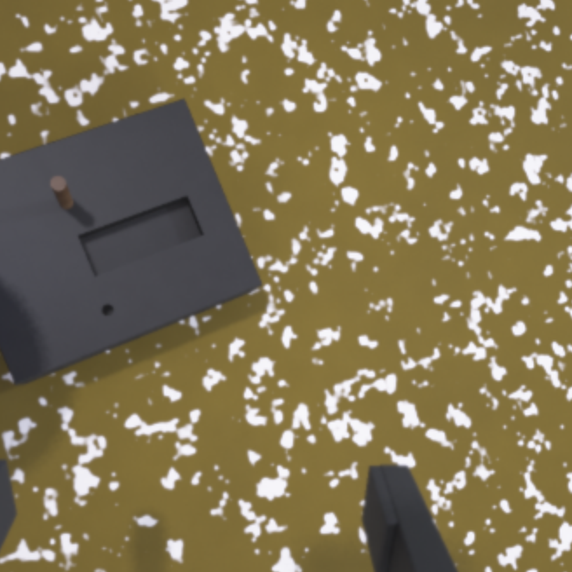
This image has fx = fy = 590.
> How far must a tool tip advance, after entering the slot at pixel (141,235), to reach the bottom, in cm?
0.6 cm.
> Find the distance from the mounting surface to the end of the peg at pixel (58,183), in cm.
2.1 cm.
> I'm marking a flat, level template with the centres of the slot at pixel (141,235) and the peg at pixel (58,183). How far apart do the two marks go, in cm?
2.8 cm.
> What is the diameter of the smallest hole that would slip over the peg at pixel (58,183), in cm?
0.5 cm.
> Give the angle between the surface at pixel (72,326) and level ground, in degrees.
0 deg.
